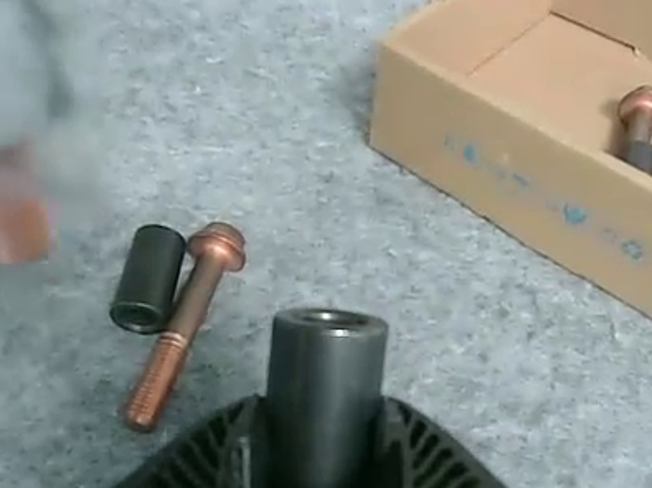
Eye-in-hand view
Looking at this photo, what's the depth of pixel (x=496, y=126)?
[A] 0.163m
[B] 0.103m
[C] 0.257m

[C] 0.257m

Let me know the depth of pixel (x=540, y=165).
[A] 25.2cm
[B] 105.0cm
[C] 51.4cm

[A] 25.2cm

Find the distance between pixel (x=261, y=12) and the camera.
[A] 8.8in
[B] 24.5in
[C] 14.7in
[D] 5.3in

[C] 14.7in

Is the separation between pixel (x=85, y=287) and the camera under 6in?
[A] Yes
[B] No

[B] No

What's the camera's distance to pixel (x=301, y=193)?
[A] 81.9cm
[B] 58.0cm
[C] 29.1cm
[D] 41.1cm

[C] 29.1cm

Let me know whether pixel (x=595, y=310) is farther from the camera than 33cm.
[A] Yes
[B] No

[B] No

